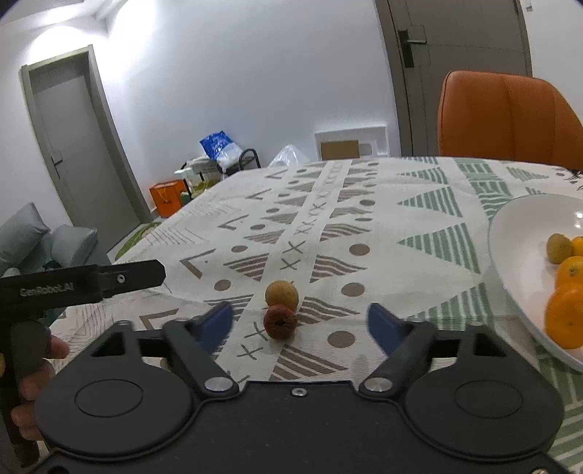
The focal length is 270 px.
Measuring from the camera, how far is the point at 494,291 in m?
0.17

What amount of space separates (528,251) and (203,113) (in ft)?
7.14

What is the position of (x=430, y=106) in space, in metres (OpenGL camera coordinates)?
(0.753, 0.773, -1.304)

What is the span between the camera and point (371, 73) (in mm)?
1330

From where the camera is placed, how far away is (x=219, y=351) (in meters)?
0.19

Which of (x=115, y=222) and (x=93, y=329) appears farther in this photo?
(x=115, y=222)

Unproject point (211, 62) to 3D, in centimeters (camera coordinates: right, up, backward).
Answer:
(-63.8, 128.9, -158.4)

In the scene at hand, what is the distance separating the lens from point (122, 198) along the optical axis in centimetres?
230.4

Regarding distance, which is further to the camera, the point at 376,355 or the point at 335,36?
the point at 335,36

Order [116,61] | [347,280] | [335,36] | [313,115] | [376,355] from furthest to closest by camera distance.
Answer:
[116,61] > [313,115] > [335,36] > [347,280] > [376,355]

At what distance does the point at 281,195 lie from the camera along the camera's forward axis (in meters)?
0.40

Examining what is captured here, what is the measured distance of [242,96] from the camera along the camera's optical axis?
5.536ft

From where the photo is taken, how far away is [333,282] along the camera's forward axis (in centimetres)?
22.7

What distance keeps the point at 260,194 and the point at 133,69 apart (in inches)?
98.10

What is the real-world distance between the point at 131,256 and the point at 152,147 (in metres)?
2.39

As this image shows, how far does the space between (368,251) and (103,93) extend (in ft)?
9.33

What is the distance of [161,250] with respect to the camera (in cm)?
34.3
